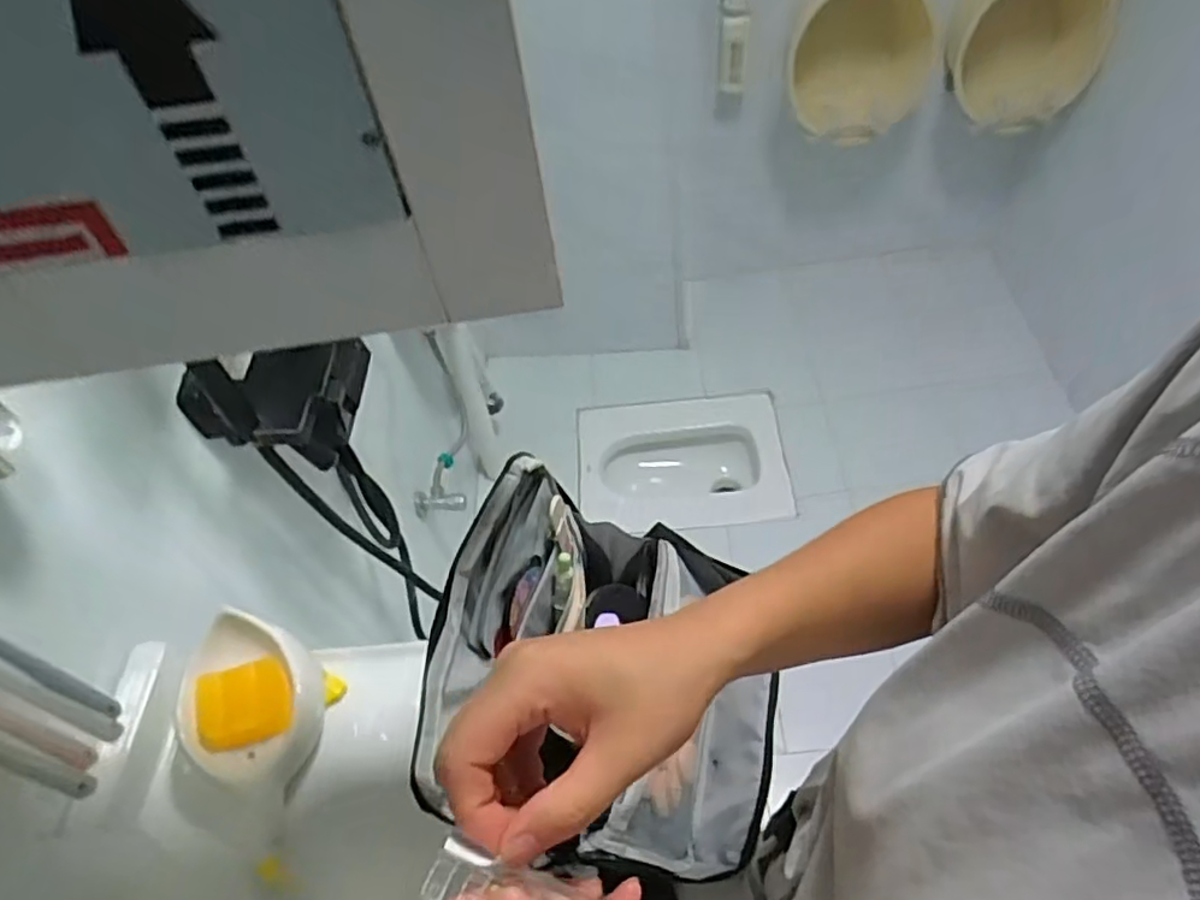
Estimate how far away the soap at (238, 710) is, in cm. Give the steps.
Edges: (193, 704), (294, 704)
Actual size ≈ 7.6 cm
Size in the image = 294 - 193 = 101 px
Focal length ≈ 730 px
Distance = focal length · actual size / size in the image = 730 · 7.6 / 101 = 54.9 cm
